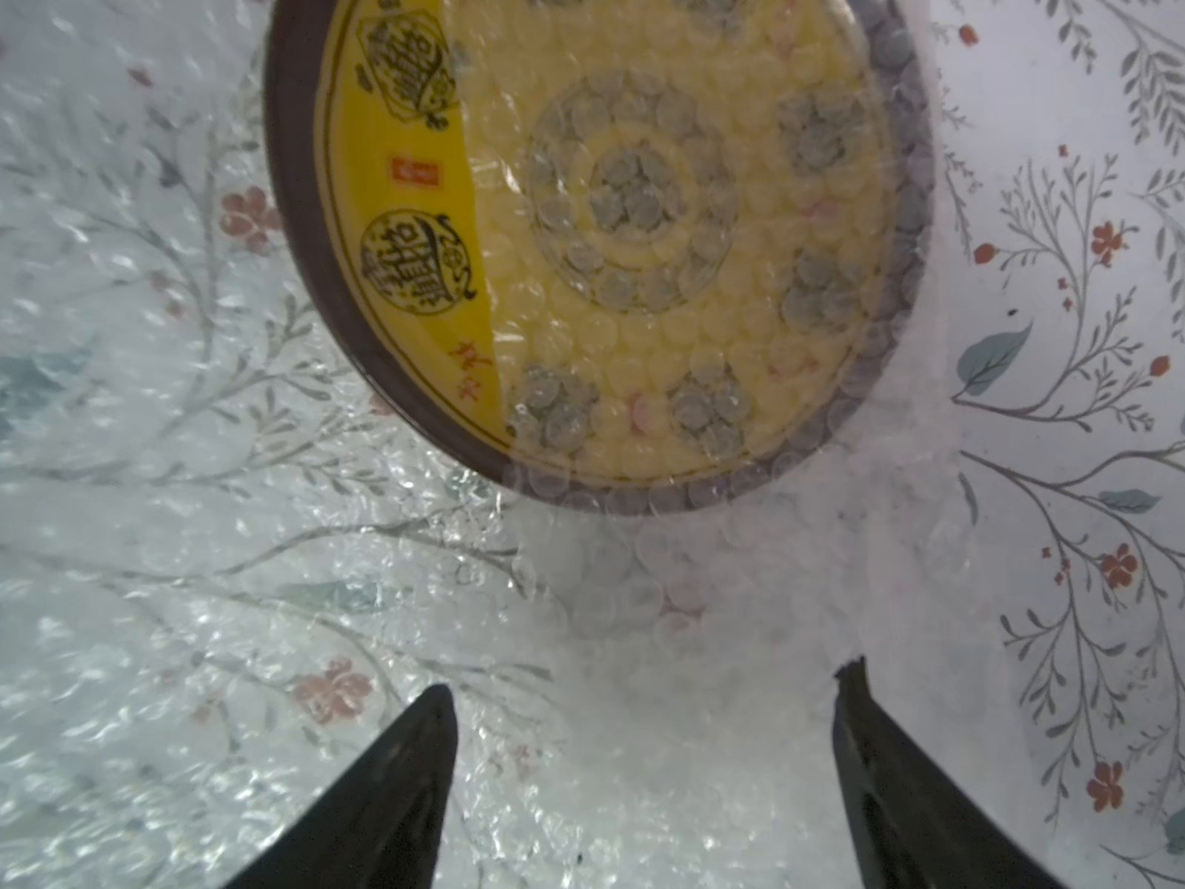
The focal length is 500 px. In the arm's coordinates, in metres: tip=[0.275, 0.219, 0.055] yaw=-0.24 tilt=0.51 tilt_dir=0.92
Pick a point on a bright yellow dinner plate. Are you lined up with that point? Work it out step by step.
Bright yellow dinner plate: at (594, 230)
Spot straight below the gripper: (615, 633)
Gap right in the picture ≈ -0.008 m
Gap up in the picture ≈ 0.100 m
Picture right, in the arm's axes = (cos(yaw), sin(yaw)) = (cos(-0.24), sin(-0.24)) = (0.971, -0.238)
Picture up, in the arm's axes = (-sin(yaw), cos(yaw)) = (0.238, 0.971)
Move = gap right × picture right + gap up × picture up = -0.008 × (0.971, -0.238) + 0.100 × (0.238, 0.971) = (0.016, 0.099) m
Goal = tip + move = (0.275, 0.219) + (0.016, 0.099) = (0.291, 0.318) m
Length of the move = √(0.016² + 0.099²) = 0.100 m
Lined up (within 0.02 m)? 0.100 ≥ 0.02, so no
